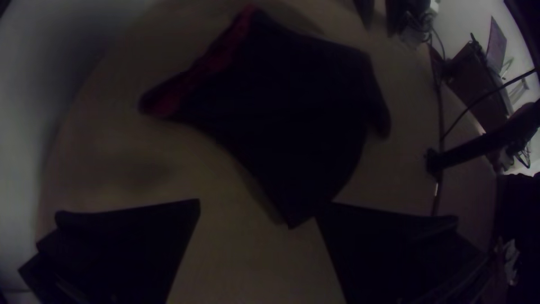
Estimate the distance from the camera to pixel (270, 32). In meters, please. Return JSON.
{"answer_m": 0.292}
Tell me the distance from the camera to pixel (325, 282). In meters, please. Return JSON.
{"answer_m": 0.203}
Pixel (228, 52) or pixel (152, 26), which one's closer? Return JSON.
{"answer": "pixel (228, 52)"}
Camera distance of pixel (369, 63) (meters)? Return JSON.
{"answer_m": 0.286}
At what distance from the camera does pixel (252, 201) appear (meters)? Return JSON.
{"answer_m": 0.234}
Give the 3D distance separating pixel (152, 26) and pixel (252, 201). In meters, please. Return JSON.
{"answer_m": 0.446}
